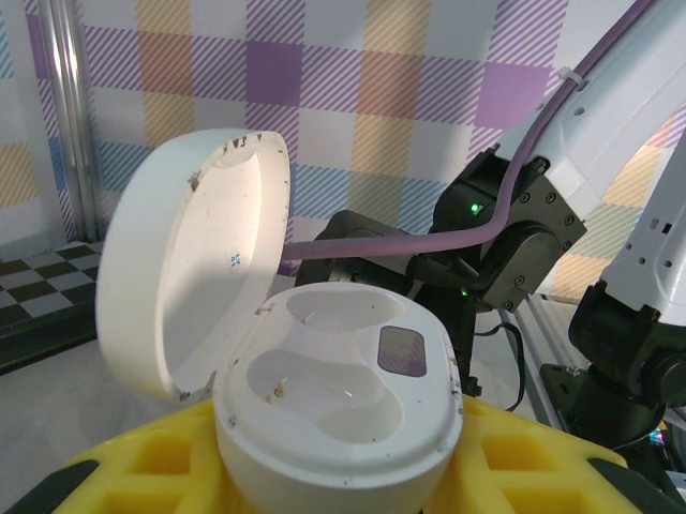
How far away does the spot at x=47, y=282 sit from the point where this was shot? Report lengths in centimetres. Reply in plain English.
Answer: Looking through the camera, the spot at x=47, y=282 is about 49.9 cm away.
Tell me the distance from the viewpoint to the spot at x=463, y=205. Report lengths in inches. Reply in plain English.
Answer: The distance from the camera to the spot at x=463, y=205 is 10.6 in.
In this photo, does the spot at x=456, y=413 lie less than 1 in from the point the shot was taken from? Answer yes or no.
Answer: no
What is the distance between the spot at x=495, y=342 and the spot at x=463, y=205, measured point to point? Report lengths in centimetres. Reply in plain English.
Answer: Measured in 3D, the distance from the spot at x=495, y=342 to the spot at x=463, y=205 is 33.9 cm.
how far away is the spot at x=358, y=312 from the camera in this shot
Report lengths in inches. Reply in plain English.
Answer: Along the camera's viewing axis, the spot at x=358, y=312 is 3.6 in out.
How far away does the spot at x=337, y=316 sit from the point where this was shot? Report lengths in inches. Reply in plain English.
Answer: Along the camera's viewing axis, the spot at x=337, y=316 is 3.6 in out.
